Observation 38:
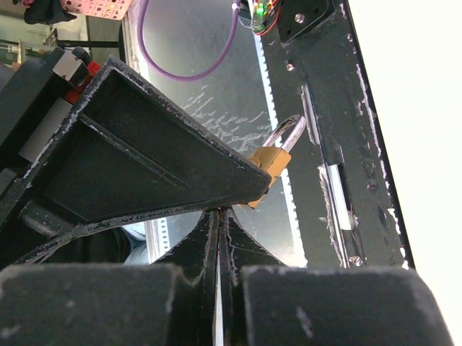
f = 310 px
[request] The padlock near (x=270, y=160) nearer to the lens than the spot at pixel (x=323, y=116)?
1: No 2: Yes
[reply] 2
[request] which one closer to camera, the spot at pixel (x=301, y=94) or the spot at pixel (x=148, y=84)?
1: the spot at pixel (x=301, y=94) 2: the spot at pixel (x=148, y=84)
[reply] 2
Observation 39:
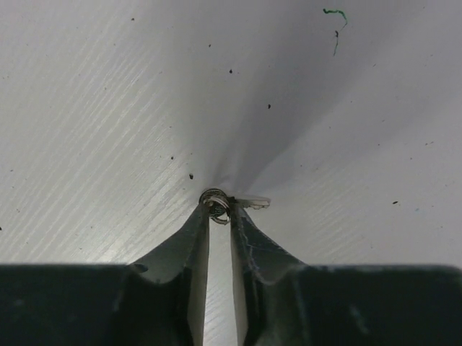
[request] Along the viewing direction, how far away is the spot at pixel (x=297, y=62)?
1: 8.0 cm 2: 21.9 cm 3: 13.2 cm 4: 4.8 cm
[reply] 3
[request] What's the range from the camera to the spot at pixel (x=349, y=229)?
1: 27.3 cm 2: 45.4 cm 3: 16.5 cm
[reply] 3
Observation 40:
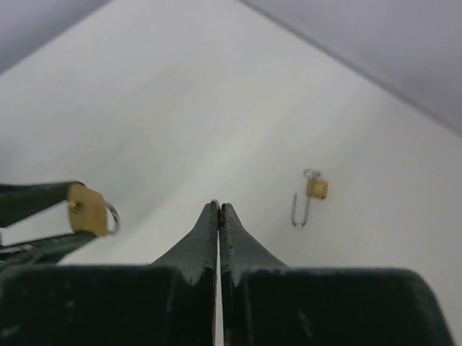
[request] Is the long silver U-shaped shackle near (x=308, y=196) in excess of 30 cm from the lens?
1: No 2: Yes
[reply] 2
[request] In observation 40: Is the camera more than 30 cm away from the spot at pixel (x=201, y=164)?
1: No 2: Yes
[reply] 2
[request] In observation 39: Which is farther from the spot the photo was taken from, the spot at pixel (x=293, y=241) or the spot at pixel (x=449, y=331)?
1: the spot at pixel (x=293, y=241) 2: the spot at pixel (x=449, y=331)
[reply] 1
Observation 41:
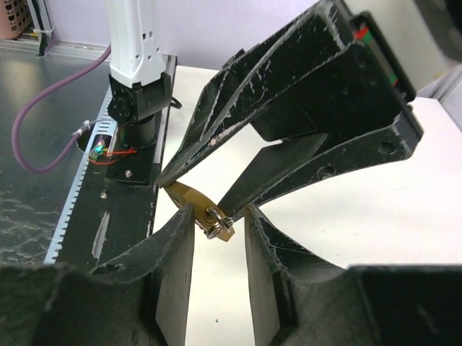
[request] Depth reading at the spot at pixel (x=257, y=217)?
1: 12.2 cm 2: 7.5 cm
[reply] 1
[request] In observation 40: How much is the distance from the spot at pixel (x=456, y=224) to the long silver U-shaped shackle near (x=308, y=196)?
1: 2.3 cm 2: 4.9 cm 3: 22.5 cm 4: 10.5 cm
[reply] 3
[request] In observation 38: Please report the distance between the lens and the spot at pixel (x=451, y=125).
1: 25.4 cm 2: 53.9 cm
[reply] 1
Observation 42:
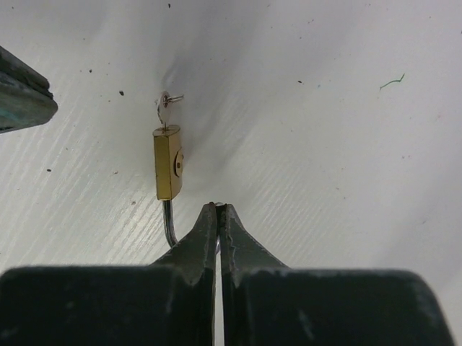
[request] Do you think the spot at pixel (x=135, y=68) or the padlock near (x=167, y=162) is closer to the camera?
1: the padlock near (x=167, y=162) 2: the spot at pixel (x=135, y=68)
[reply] 1
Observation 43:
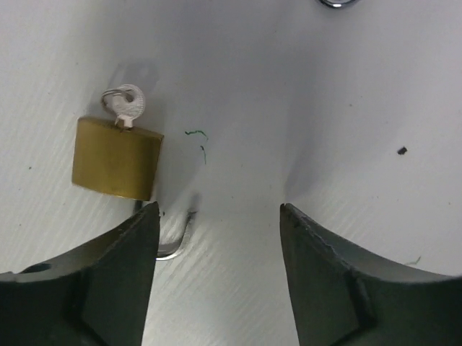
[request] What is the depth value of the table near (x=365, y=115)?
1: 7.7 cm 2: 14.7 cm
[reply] 2
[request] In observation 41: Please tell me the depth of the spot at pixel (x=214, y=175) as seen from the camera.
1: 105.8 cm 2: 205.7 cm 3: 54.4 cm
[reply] 3
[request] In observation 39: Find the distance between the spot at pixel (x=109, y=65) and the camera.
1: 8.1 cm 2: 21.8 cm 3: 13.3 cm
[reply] 3
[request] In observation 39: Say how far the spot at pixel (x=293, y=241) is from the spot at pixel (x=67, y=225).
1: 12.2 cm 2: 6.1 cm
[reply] 1
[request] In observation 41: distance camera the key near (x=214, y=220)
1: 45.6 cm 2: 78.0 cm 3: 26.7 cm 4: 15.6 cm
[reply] 4
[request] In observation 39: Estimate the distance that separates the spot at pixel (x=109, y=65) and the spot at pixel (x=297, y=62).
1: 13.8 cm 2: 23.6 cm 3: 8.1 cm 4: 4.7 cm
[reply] 3
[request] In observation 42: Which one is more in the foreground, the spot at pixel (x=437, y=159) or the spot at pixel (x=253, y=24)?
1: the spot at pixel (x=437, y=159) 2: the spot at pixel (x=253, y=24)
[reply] 2
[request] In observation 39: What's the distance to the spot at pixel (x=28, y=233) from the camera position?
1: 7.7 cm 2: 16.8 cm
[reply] 2
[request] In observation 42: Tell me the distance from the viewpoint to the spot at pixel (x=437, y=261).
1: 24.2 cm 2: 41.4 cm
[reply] 1
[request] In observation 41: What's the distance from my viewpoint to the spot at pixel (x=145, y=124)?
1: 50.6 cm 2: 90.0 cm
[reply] 1
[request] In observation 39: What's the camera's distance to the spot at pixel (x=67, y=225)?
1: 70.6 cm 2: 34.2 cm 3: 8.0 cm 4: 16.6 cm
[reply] 4
